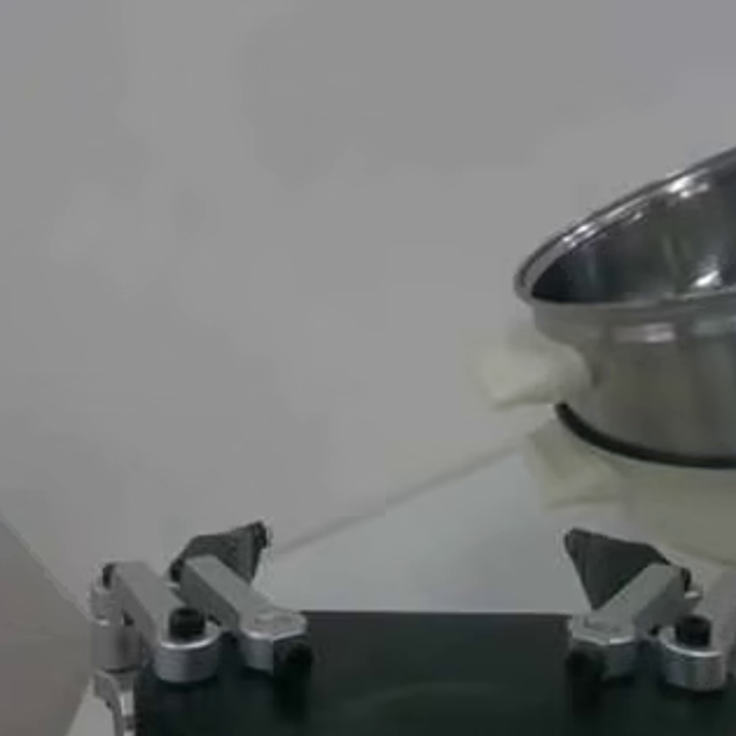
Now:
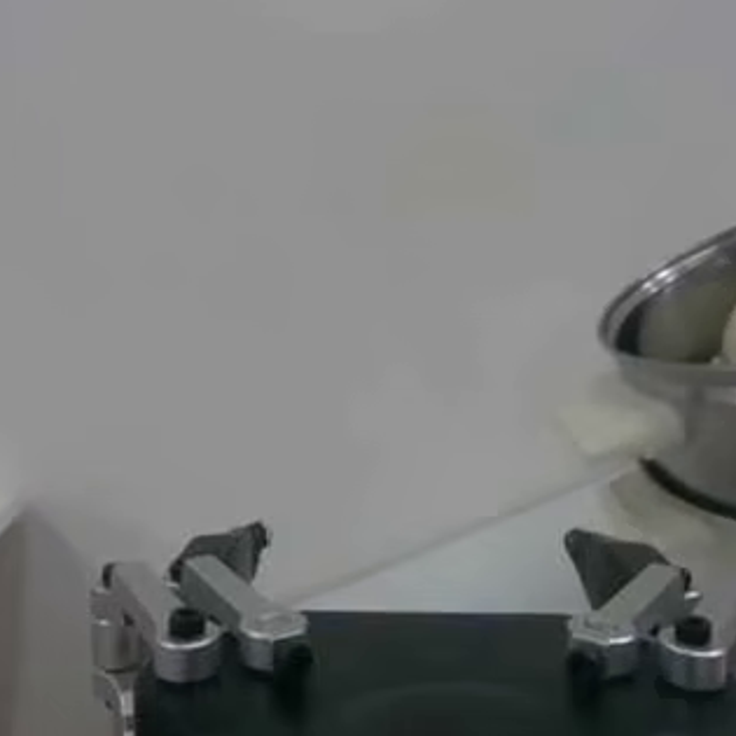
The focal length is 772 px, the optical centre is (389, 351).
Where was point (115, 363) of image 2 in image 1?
[42, 330]
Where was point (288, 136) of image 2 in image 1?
[215, 96]
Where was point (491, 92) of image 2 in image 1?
[422, 51]
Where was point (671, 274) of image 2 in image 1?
[591, 228]
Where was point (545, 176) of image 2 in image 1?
[477, 137]
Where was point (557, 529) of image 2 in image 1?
[492, 489]
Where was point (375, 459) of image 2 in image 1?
[311, 424]
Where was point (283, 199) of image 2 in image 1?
[212, 161]
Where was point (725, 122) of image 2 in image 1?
[654, 83]
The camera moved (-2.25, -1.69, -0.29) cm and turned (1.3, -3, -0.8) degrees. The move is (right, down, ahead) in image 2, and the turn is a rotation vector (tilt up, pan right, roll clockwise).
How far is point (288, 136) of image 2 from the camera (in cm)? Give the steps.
Match in image 1: (215, 96)
Lens distortion: small
Without the rotation = (215, 96) rotated by (-1.3, 3, 0.8) degrees = (261, 116)
Disparity in x = 261 - 288 = -27 px
Pixels from centre = 261 - 389 = -128 px
Depth = (focal length · move right - pixels from centre · move ahead) / disparity = (772 · (-2.25) - (-128) · (-0.29)) / (-27) = (-1737 - 37.12) / (-27) = -1774.12 / (-27) = 65.7 cm
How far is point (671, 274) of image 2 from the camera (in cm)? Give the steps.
Match in image 1: (591, 228)
Lens distortion: small
Without the rotation = (591, 228) rotated by (-1.3, 3, 0.8) degrees = (636, 247)
Disparity in x = 636 - 671 = -35 px
Pixels from centre = 636 - 389 = 247 px
Depth = (focal length · move right - pixels from centre · move ahead) / disparity = (772 · (-2.25) - 247 · (-0.29)) / (-35) = (-1737 - (-71.63)) / (-35) = -1665.37 / (-35) = 47.6 cm
